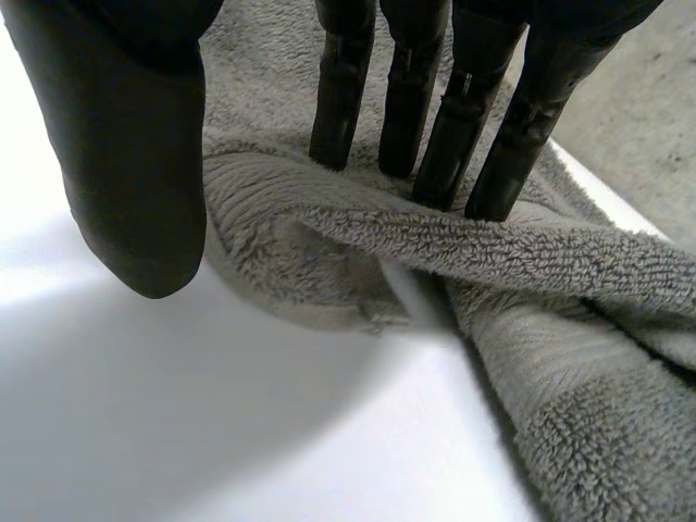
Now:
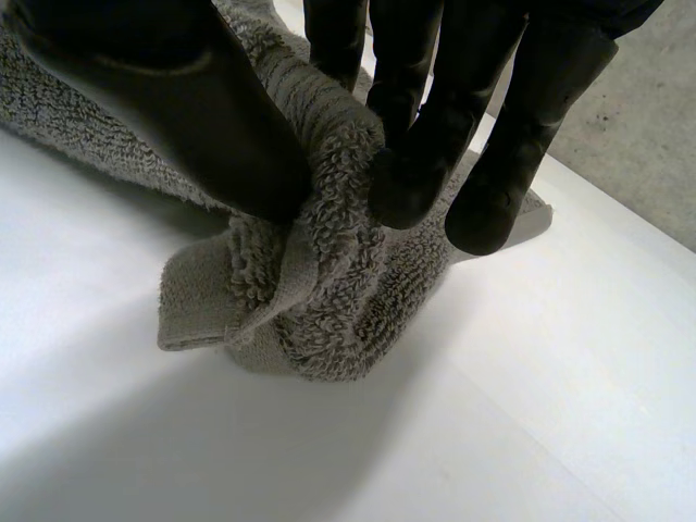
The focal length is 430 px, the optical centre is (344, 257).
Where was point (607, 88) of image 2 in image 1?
[685, 128]
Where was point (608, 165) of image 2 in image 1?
[673, 208]
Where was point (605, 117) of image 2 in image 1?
[677, 158]
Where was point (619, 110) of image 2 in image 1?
[695, 152]
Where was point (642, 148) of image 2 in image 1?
out of view
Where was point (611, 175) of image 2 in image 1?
[675, 218]
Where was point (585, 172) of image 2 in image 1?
[646, 211]
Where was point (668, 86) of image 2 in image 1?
out of view
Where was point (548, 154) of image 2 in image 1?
[609, 188]
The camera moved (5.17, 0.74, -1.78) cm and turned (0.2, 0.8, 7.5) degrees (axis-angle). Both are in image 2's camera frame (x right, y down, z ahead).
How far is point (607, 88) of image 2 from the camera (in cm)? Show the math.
Match in image 1: (685, 128)
Lens distortion: small
With the camera's turn undone = (685, 128) rotated by (-0.2, -0.8, -7.5) degrees = (656, 88)
Shift in x = 656 − 607 = 49 px
Pixels from centre = 656 − 344 = 312 px
Depth = (focal length × move right − pixels from centre × move ahead) ÷ shift = (430 × 5.17 − 312 × (-1.78)) ÷ 49 = (2223.1 − (-555.36)) ÷ 49 = 2778.46 ÷ 49 = 56.7 cm
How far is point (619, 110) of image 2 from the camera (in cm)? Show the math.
Match in image 1: (695, 152)
Lens distortion: small
With the camera's turn undone = (695, 152) rotated by (-0.2, -0.8, -7.5) degrees = (668, 111)
Shift in x = 668 − 619 = 49 px
Pixels from centre = 668 − 344 = 324 px
Depth = (focal length × move right − pixels from centre × move ahead) ÷ shift = (430 × 5.17 − 324 × (-1.78)) ÷ 49 = (2223.1 − (-576.72)) ÷ 49 = 2799.82 ÷ 49 = 57.1 cm
